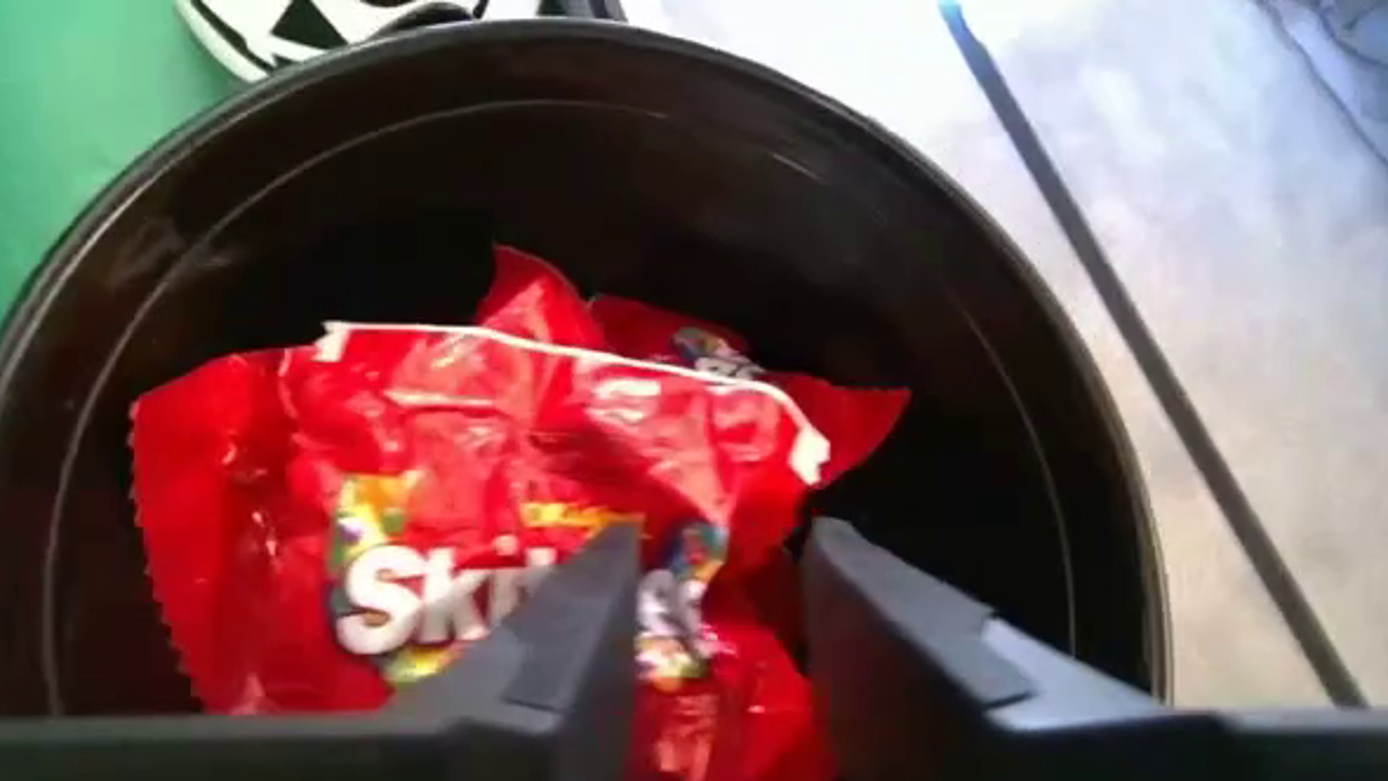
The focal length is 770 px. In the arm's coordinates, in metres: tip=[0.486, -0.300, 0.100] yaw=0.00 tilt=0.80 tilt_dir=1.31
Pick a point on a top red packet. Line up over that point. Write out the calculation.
Top red packet: at (699, 509)
Going straight down, the gripper lands at: (727, 560)
Error right in the image ~ -0.004 m
Error up in the image ~ 0.007 m
Image right, in the arm's axes = (cos(yaw), sin(yaw)) = (cos(0.00), sin(0.00)) = (1.000, 0.000)
Image up, in the arm's axes = (-sin(yaw), cos(yaw)) = (0.000, 1.000)
Move = error right * image right + error up * image up = -0.004 * (1.000, 0.000) + 0.007 * (0.000, 1.000) = (-0.004, 0.007) m
Goal = tip + move = (0.486, -0.300) + (-0.004, 0.007) = (0.482, -0.293) m
Distance to move = sqrt((-0.004)**2 + 0.007**2) = 0.008 m
Already lined up (within 0.02 m)? 0.008 < 0.02, so yes
